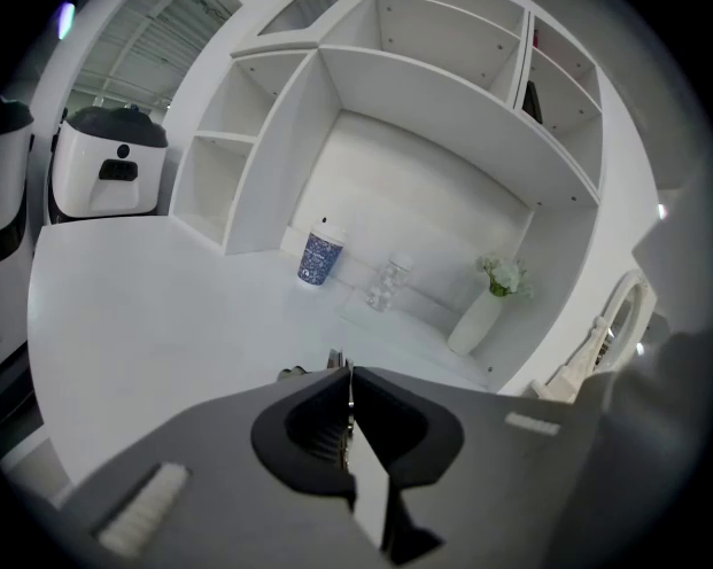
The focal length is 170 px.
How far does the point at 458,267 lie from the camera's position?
49.1 centimetres

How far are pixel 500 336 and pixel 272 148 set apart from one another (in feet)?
2.347

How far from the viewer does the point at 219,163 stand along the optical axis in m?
0.390

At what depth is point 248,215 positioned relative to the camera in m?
0.338

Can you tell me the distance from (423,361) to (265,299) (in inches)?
12.53

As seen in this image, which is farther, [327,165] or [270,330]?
[327,165]

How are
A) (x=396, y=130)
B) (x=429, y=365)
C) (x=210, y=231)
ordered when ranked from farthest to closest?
(x=396, y=130), (x=210, y=231), (x=429, y=365)

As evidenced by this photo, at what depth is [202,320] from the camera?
0.557 ft

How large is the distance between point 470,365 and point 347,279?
1.388 feet

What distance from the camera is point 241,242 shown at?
36.1 centimetres

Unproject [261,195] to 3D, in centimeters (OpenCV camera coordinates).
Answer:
(-22.0, -20.8, 34.3)

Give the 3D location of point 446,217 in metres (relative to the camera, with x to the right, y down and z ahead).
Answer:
(0.265, -0.198, 0.461)

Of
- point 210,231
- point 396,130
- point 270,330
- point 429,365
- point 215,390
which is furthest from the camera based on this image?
point 396,130

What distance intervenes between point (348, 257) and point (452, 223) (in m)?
0.332

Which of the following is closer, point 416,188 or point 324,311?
point 324,311

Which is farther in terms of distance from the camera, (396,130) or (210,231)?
(396,130)

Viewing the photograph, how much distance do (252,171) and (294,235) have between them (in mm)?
256

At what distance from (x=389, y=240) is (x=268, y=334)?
41.7cm

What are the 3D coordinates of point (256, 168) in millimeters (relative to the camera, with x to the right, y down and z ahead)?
(-204, -241, 284)

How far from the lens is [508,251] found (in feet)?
1.471

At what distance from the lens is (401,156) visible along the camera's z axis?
17.15 inches

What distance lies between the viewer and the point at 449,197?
0.445 m

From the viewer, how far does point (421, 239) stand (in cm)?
48.9
